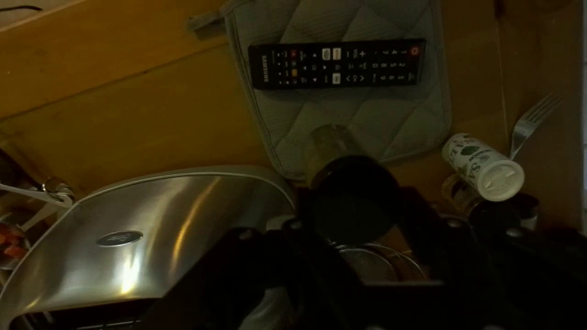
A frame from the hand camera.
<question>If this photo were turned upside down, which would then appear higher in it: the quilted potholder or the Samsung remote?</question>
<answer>the quilted potholder</answer>
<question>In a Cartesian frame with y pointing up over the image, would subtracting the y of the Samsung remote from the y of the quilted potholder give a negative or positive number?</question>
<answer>negative</answer>
